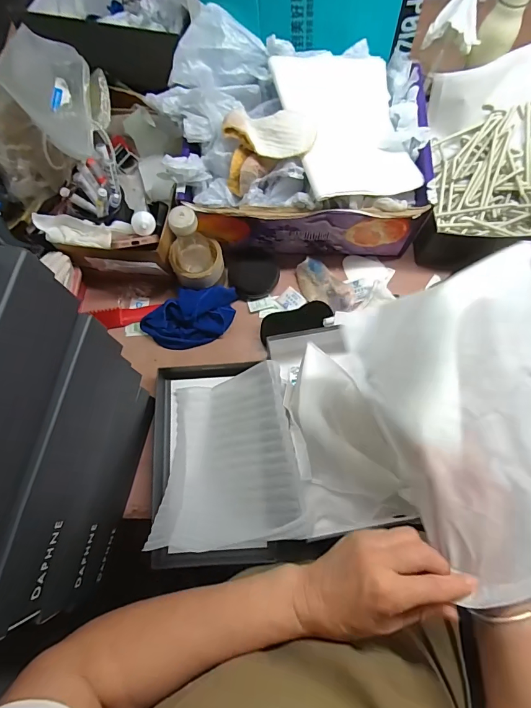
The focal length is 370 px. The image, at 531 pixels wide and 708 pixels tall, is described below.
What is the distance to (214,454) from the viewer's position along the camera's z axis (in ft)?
1.948

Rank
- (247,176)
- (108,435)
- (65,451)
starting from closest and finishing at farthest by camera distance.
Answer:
(65,451)
(108,435)
(247,176)

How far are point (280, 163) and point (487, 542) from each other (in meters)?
0.543

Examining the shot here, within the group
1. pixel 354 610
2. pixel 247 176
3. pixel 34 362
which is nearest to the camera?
pixel 354 610

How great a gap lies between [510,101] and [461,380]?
0.690 metres

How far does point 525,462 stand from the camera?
0.300 meters

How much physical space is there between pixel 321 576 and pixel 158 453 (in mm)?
370

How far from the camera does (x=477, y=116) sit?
0.711 meters

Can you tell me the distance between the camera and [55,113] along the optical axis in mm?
504

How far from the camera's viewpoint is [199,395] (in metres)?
0.631

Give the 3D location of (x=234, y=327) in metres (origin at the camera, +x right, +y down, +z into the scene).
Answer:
(-0.056, -0.048, 0.679)

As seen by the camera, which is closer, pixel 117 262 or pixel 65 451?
pixel 65 451

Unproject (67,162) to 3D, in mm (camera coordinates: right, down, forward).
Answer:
(-337, -327, 637)

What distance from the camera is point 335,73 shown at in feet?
1.960

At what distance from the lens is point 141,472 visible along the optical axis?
61.7 cm

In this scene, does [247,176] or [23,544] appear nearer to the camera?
[23,544]

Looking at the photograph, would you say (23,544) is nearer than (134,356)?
Yes

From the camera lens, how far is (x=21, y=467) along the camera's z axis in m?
0.336

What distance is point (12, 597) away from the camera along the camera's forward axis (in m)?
0.337

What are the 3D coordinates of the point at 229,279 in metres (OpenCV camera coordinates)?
(-0.067, -0.141, 0.703)

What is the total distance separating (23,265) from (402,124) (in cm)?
60.0

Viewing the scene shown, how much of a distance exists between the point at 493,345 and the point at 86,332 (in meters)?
0.399

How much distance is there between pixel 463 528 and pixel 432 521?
0.024m
